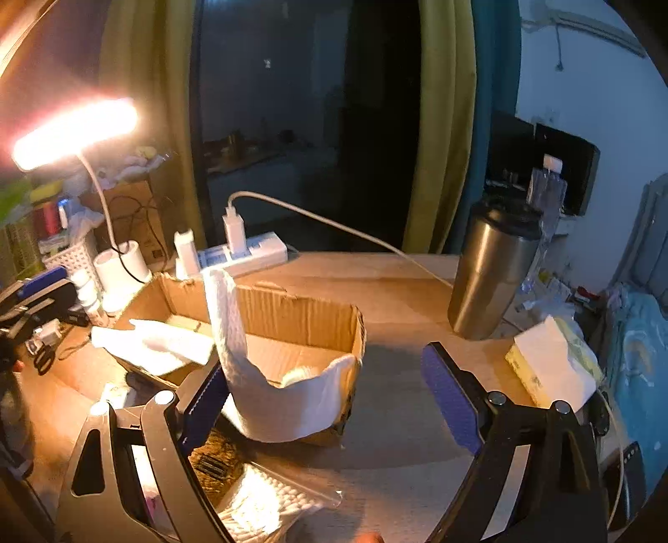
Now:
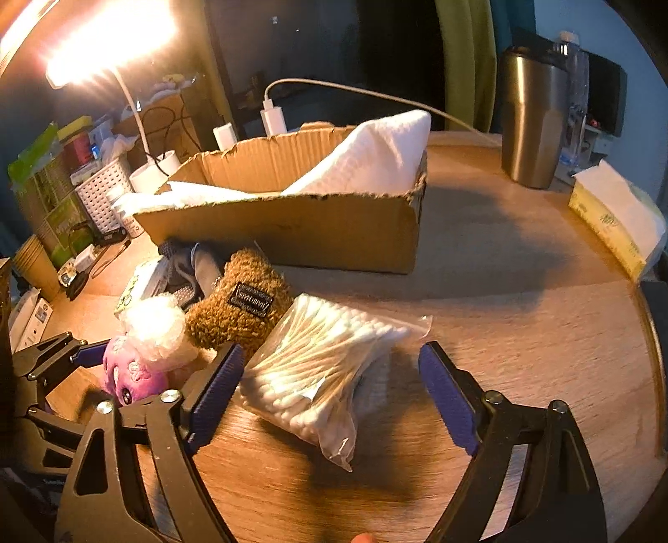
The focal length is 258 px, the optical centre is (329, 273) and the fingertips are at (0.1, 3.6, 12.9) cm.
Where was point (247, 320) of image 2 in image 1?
[211, 482]
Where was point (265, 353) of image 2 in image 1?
[223, 506]
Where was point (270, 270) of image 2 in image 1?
[225, 443]
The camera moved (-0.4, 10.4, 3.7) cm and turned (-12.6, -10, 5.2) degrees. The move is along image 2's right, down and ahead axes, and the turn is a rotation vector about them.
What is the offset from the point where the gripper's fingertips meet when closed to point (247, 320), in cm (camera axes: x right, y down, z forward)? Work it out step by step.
Match in image 1: (211, 482)
Lens distortion: too large to triangulate
Depth by eye: about 13.6 cm
Right of the camera: about -4.5 cm
Down from the camera: about 2.6 cm
From the fingertips = (right, down, depth) - fingertips = (-4.5, 2.6, 13.6) - (0.1, 3.6, 12.9) = (-4.6, -1.0, 0.7) cm
If I closed now, would that point be between the fingertips? maybe
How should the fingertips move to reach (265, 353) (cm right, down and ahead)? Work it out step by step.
Match in image 1: (223, 506)
Lens distortion: too large to triangulate
Depth by eye: about 12.0 cm
Right of the camera: about -3.2 cm
Down from the camera: about 4.0 cm
From the fingertips = (right, down, depth) - fingertips = (-3.2, 4.0, 12.0) - (0.1, 3.6, 12.9) = (-3.3, 0.4, -0.9) cm
If I closed now, would that point be between the fingertips? maybe
